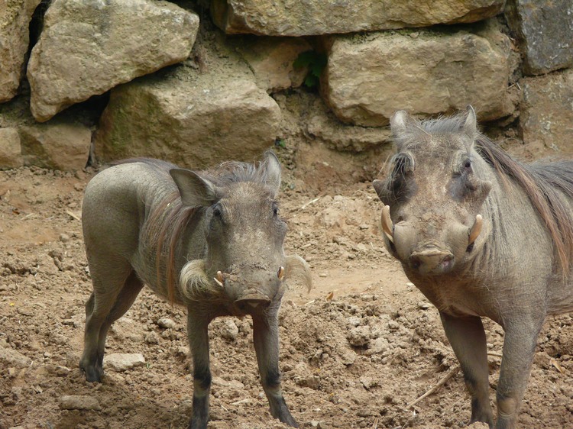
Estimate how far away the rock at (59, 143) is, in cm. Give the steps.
Edge pixels: (20, 145), (90, 145)
Actual size ≈ 20.1 cm
Apparent size = 90 - 20 = 70 px
Focal length ≈ 5120 px
Distance = focal length * actual size / apparent size = 5120 * 20.1 / 70 = 1470.2 cm
